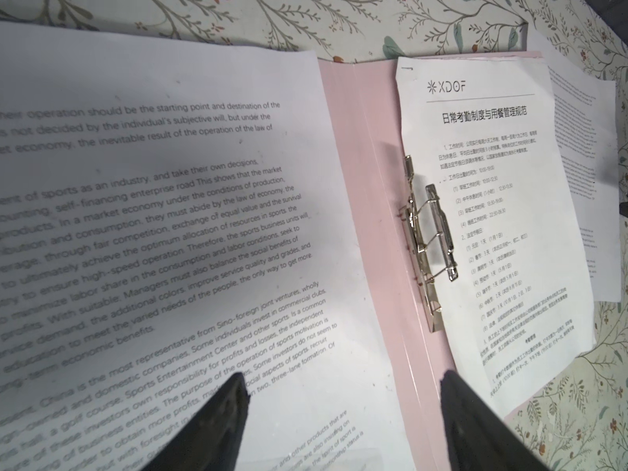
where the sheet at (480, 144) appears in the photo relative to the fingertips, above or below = above
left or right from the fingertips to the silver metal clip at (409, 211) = right
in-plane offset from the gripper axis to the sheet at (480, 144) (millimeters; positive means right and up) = [+127, +49]
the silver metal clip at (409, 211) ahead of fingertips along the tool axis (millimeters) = 122
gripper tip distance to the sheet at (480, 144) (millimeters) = 230
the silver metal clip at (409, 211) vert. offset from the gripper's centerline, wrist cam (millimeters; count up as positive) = +14
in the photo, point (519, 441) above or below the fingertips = below
